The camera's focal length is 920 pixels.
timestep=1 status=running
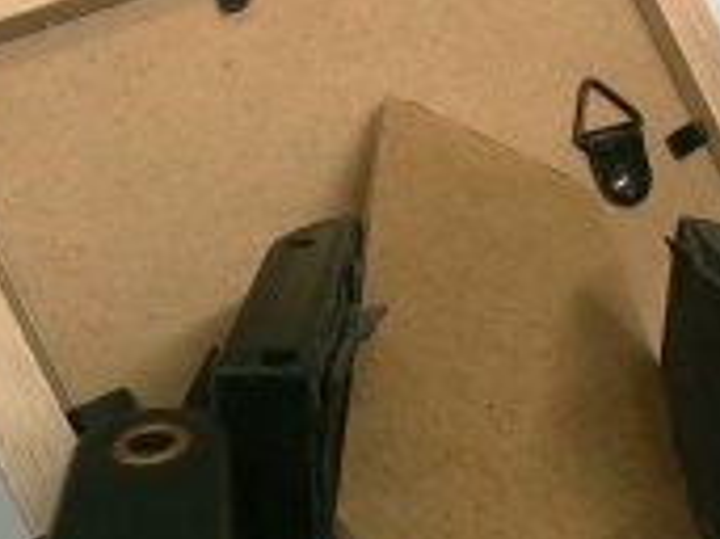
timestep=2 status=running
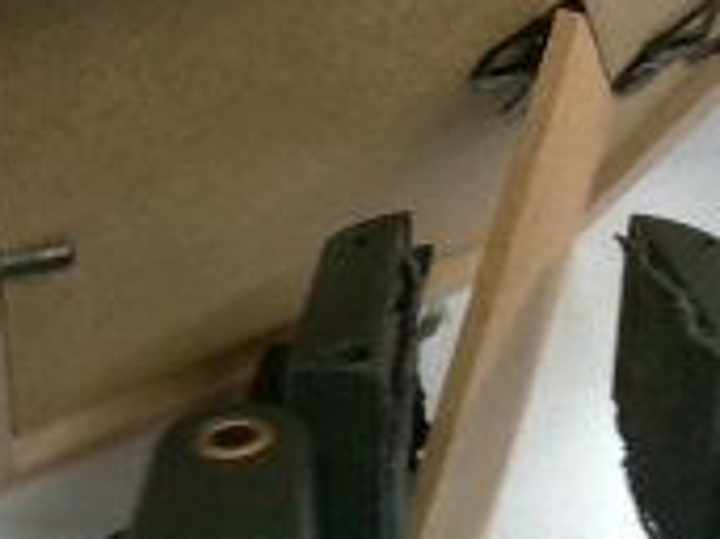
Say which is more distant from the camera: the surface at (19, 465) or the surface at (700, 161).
the surface at (700, 161)

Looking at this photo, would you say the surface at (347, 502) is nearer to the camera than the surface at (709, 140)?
yes

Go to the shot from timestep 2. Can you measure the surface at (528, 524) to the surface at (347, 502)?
0.084 meters

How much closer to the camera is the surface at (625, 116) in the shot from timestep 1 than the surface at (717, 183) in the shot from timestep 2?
0.071 meters

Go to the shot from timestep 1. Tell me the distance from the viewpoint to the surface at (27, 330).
0.099 meters

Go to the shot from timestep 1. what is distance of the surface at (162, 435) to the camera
0.071 meters

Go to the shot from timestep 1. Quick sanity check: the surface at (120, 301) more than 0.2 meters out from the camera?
no

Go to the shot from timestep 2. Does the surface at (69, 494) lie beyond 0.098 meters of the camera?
yes

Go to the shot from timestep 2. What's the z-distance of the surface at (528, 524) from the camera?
0.150 meters

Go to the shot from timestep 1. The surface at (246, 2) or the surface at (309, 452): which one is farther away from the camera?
the surface at (246, 2)

